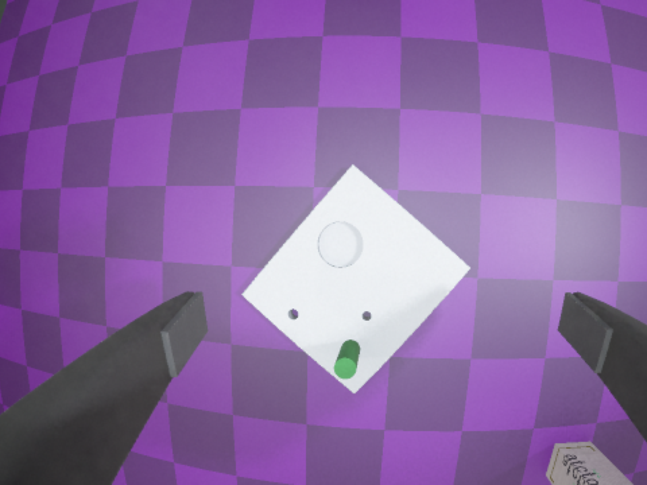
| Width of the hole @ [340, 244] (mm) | 20 mm |
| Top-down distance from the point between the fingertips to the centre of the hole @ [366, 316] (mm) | 14 mm |
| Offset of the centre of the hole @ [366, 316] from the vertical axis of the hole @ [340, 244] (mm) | 33 mm |
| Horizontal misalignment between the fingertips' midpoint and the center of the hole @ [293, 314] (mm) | 42 mm |
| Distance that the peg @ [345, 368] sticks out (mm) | 28 mm |
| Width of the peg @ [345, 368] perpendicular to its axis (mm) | 9 mm |
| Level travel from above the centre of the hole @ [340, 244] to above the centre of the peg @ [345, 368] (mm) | 46 mm |
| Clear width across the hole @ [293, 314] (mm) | 5 mm |
